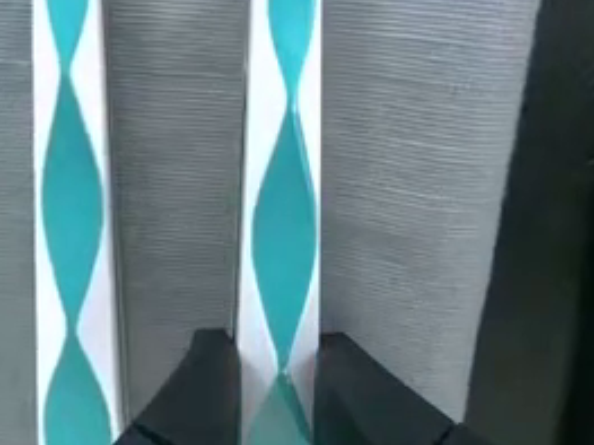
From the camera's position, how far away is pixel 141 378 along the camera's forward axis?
11.2 centimetres

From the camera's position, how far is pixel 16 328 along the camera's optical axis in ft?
0.348

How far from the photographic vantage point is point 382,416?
79mm

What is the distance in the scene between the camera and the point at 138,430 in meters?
0.072

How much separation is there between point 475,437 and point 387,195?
4.3cm

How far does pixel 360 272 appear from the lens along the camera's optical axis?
0.112 metres

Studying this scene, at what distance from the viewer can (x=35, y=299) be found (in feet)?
0.344

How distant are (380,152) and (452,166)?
1.1 centimetres

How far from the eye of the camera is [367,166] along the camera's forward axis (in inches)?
4.25

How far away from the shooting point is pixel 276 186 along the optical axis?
0.102m

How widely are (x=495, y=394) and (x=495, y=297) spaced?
0.018 m

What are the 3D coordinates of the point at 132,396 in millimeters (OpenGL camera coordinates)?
(-26, -27, -111)

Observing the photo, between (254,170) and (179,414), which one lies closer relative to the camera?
(179,414)

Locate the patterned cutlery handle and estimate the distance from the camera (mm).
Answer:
[276,297], 105 mm

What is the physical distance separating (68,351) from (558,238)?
0.075 meters

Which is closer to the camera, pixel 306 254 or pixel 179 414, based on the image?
pixel 179 414

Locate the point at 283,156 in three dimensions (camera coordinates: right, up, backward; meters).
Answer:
(-0.002, 0.009, -0.101)
